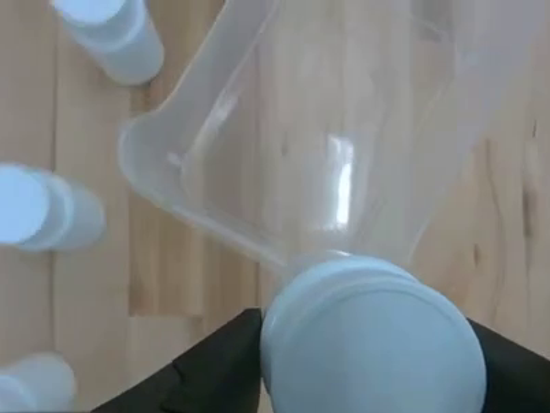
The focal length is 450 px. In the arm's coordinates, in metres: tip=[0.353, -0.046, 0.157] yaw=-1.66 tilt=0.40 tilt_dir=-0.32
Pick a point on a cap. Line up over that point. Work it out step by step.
Cap: pixel (375, 367)
Spot straight below the gripper: (349, 324)
Offset right in the picture ≈ -0.002 m
Offset up in the picture ≈ -0.001 m
Picture right, in the arm's axes = (cos(yaw), sin(yaw)) = (cos(-1.66), sin(-1.66)) = (-0.089, -0.996)
Picture up, in the arm's axes = (-sin(yaw), cos(yaw)) = (0.996, -0.089)
Move = offset right * picture right + offset up * picture up = -0.002 * (-0.089, -0.996) + (-0.001) * (0.996, -0.089) = (-0.001, 0.002) m
Goal = tip + move = (0.353, -0.046) + (-0.001, 0.002) = (0.352, -0.044) m
Distance to move = sqrt((-0.001)^2 + 0.002^2) = 0.002 m
Lined up to begin with (within 0.02 m)? 0.002 < 0.02, so yes
